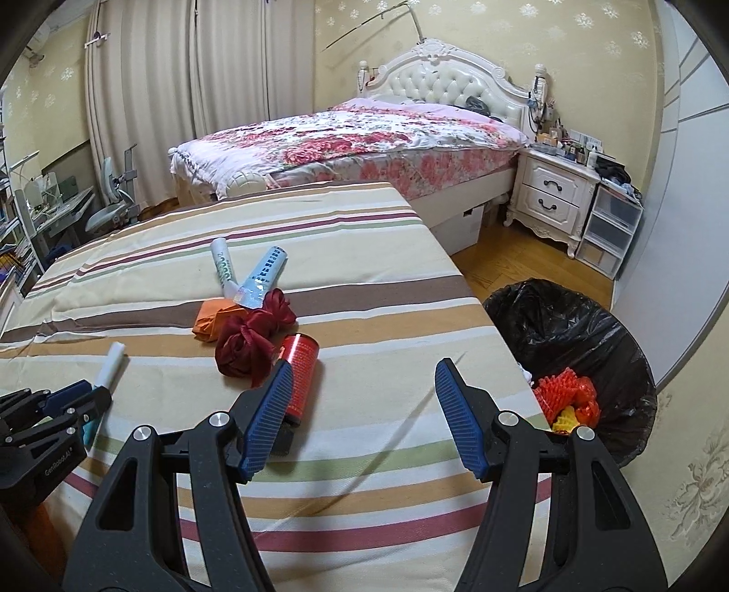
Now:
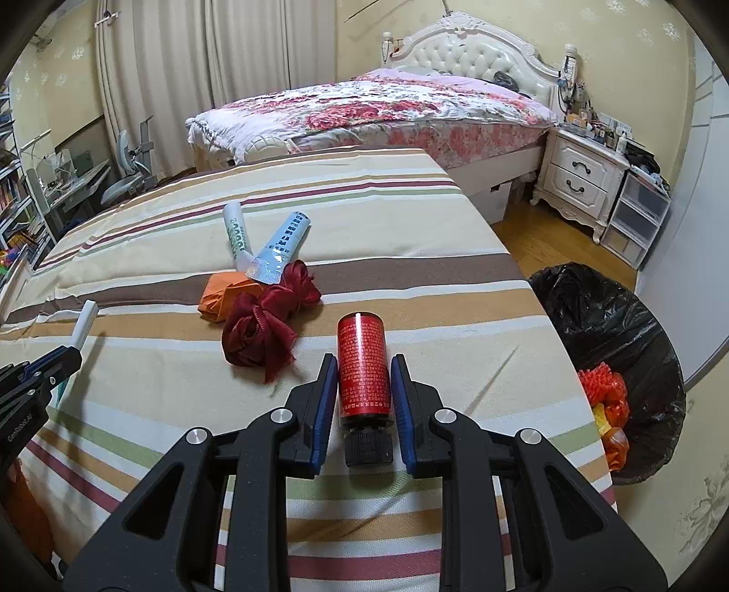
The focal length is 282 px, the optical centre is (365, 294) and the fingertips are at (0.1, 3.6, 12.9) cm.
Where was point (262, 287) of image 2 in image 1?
[247, 311]
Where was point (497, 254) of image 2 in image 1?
[449, 276]
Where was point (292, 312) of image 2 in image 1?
[273, 331]
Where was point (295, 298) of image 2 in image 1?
[274, 320]
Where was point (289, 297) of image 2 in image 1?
[270, 318]
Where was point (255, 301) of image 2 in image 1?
[242, 322]
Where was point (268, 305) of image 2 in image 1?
[252, 325]
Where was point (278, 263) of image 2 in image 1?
[260, 292]
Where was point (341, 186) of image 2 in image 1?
[313, 222]
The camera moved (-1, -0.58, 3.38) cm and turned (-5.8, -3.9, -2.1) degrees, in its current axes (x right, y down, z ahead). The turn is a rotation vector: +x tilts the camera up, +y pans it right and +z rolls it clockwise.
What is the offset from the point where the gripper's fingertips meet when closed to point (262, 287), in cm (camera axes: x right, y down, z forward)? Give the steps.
Same point in image 1: (247, 311)
Lens distortion: small
Corrected for the turn = (247, 311) rotated by (5.8, 3.9, 2.1) degrees = (269, 278)
Shift in y = 278 - 287 = -9 px, too small to triangulate
Depth by eye ≈ 16.6 cm
Right of the camera ≈ -6.4 cm
Down from the camera ≈ -0.4 cm
Offset = (right, down, depth) - fingertips = (-6.4, -0.4, 16.6) - (0.1, 3.6, 12.9) = (-6.5, -4.0, 3.7) cm
Would closing now pinch that exact spot? no
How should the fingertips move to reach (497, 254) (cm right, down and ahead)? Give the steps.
Same point in image 1: (449, 276)
Lens distortion: too large to triangulate
Depth by eye ≈ 19.7 cm
Right of the camera ≈ 10.1 cm
Down from the camera ≈ -3.0 cm
Offset = (right, down, depth) - fingertips = (10.1, -3.0, 19.7) - (0.1, 3.6, 12.9) = (10.0, -6.6, 6.8) cm
Would closing now pinch that exact spot? no
